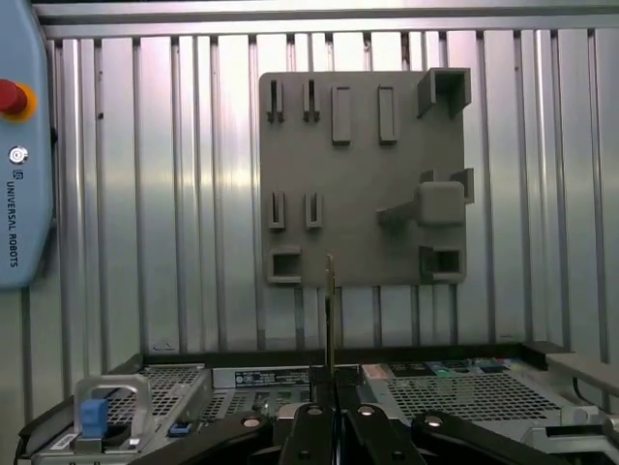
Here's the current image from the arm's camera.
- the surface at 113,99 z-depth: 39.1 centimeters.
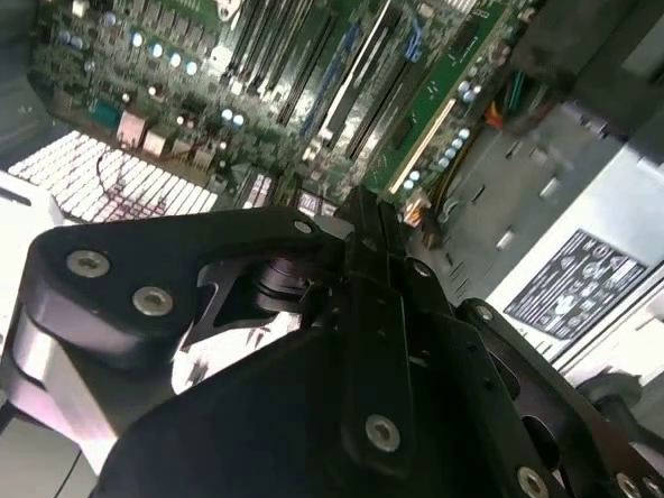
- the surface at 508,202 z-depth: 27.3 centimeters.
